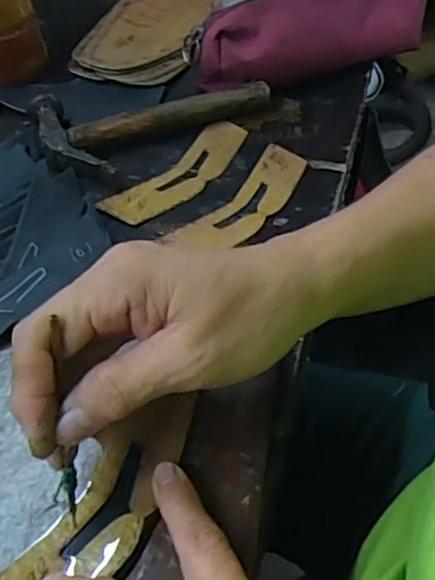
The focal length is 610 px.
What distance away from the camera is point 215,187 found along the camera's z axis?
446 mm

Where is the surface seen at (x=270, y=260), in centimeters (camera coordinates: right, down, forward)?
(2.1, -1.2, 24.4)

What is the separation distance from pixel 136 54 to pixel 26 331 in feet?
1.322

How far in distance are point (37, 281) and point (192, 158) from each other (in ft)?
0.566

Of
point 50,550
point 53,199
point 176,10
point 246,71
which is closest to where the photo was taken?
point 50,550

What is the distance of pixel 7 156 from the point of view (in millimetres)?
445

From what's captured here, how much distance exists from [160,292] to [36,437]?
70mm

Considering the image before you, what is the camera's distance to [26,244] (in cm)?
37.1

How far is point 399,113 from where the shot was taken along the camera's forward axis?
1.685 meters

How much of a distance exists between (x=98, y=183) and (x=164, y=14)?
9.93 inches

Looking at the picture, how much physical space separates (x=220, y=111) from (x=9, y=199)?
0.614ft

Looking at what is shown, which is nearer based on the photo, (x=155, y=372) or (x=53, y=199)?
(x=155, y=372)

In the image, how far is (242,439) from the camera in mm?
297

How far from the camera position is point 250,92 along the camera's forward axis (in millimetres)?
491

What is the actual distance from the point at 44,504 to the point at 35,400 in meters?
0.082

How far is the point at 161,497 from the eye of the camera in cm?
26.8

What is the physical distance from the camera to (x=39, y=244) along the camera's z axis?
372 mm

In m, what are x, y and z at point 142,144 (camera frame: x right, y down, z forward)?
(-0.059, -0.115, 0.474)

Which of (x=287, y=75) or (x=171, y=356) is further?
(x=287, y=75)

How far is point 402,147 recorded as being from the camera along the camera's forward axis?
1586 mm

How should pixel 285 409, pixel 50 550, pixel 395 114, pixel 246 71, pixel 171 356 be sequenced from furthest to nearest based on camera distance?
pixel 395 114 → pixel 246 71 → pixel 285 409 → pixel 50 550 → pixel 171 356

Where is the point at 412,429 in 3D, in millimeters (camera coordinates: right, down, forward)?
(142, 102, 446)

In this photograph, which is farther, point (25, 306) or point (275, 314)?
point (25, 306)
